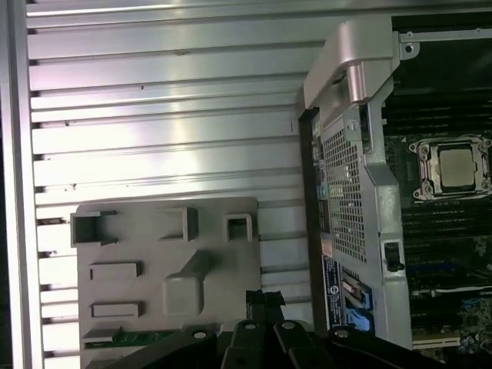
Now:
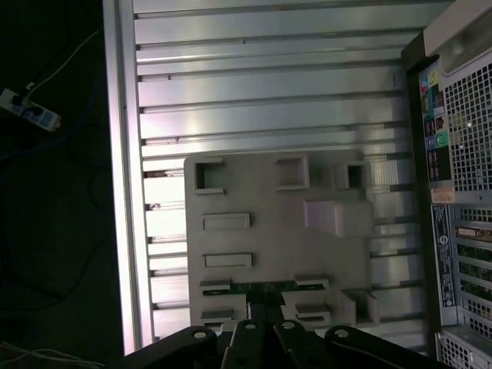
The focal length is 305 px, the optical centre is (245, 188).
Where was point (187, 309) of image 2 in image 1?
[78, 357]
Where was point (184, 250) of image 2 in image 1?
[77, 298]
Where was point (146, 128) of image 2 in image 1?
[40, 176]
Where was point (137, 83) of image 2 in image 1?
[32, 131]
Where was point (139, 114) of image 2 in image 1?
[33, 162]
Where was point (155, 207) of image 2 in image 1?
[52, 253]
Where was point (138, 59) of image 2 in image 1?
[34, 107]
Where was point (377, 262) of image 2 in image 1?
hidden
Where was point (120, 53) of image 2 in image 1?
[16, 100]
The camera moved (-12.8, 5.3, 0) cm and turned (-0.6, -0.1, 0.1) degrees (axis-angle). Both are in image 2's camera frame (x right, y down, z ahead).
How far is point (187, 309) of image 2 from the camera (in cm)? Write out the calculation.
Match in image 1: (78, 357)
Lens distortion: small
With the camera's turn undone = (78, 357) rotated by (0.6, 0.1, -0.1) degrees = (80, 353)
Parallax in x = 80 - 187 = -107 px
Pixels from centre = 80 - 245 = -165 px
Depth = (focal length × move right - pixels from centre × move ahead) / parallax = (305 × (-12.8) - (-165) × 0) / (-107) = (-3904 - 0) / (-107) = -3904 / (-107) = 36.5 cm
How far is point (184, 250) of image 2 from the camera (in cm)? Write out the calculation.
Match in image 1: (77, 298)
Lens distortion: small
With the camera's turn undone = (77, 298) rotated by (0.6, 0.1, -0.1) degrees = (79, 295)
Parallax in x = 79 - 184 = -105 px
Pixels from centre = 79 - 245 = -166 px
Depth = (focal length × move right - pixels from centre × move ahead) / parallax = (305 × (-12.8) - (-166) × 0) / (-105) = (-3904 - 0) / (-105) = -3904 / (-105) = 37.2 cm
